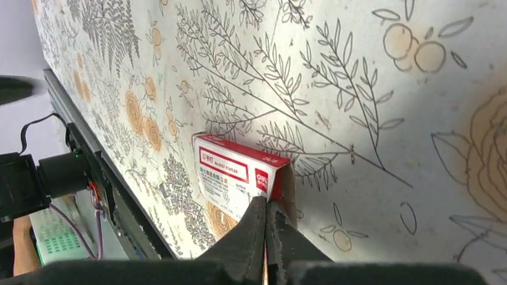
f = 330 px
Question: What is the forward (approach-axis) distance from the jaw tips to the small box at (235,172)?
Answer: roughly 0.6 in

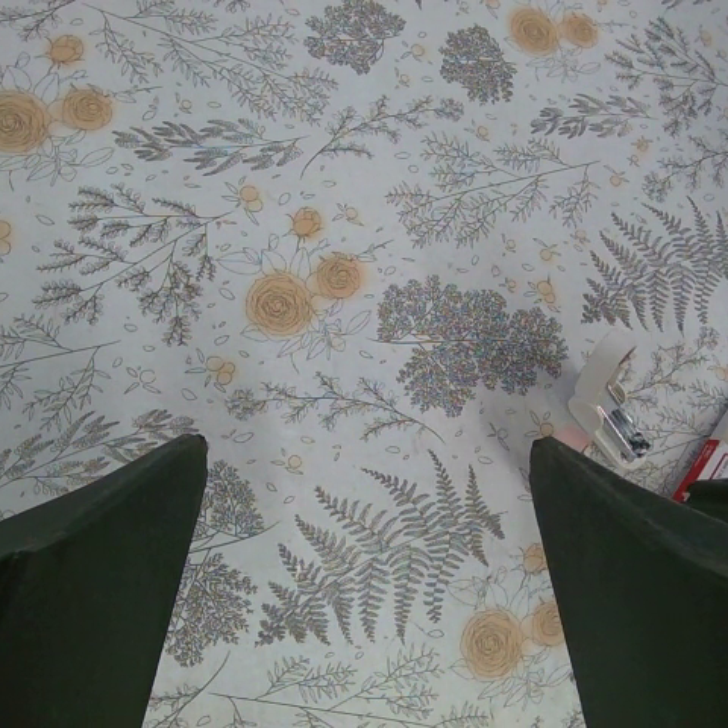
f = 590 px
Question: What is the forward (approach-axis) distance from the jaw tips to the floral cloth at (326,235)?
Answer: roughly 8.6 in

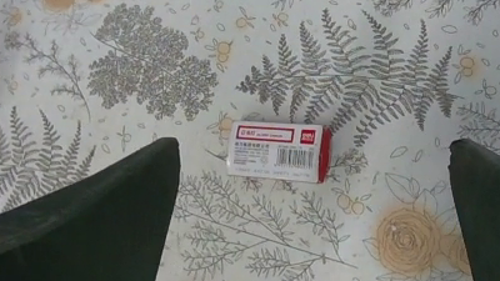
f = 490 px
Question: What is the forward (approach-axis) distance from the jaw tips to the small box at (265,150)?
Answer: roughly 4.0 in

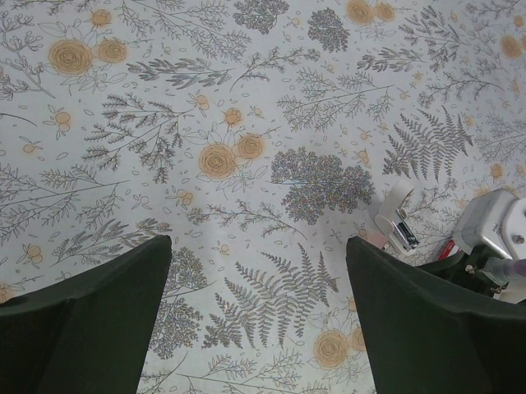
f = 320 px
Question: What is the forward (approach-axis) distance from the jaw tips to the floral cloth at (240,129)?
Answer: roughly 8.3 in

